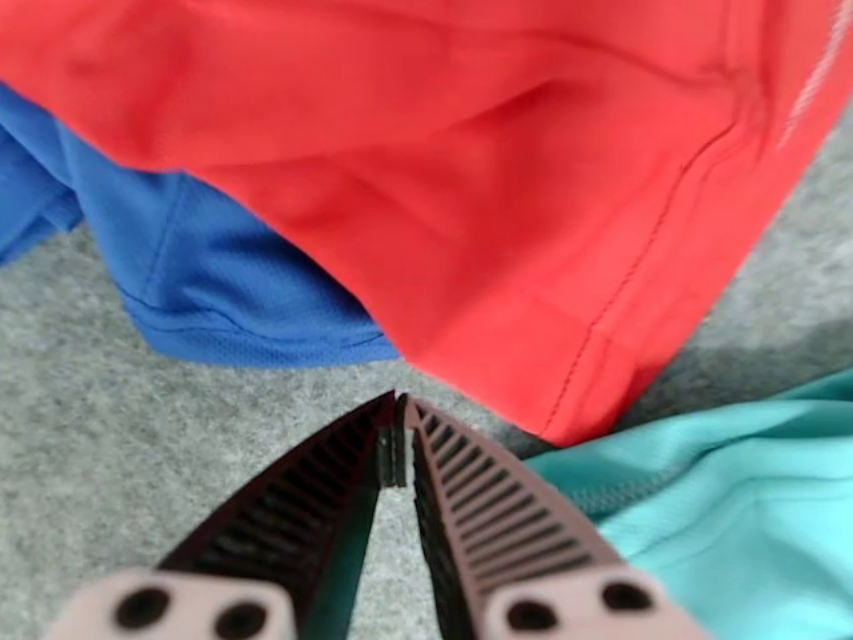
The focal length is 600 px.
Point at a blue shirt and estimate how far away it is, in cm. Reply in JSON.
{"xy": [228, 295], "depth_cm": 13.7}
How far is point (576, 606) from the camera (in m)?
0.075
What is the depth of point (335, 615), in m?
0.091
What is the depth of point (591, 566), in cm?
8.2
